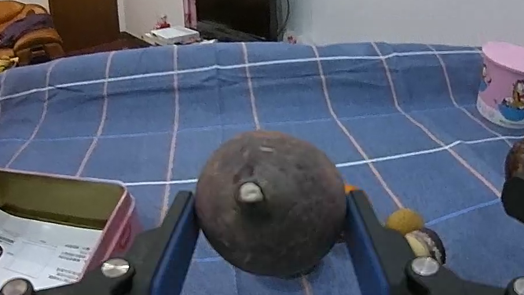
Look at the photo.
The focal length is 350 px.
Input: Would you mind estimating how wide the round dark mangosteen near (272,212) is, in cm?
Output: 4.7 cm
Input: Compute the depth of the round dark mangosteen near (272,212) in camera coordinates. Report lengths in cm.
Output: 9.3 cm
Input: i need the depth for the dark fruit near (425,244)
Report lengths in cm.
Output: 17.7 cm
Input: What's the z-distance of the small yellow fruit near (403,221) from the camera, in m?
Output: 0.211 m
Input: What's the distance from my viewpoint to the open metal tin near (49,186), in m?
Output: 0.211 m
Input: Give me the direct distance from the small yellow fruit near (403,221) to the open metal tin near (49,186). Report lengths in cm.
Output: 24.3 cm
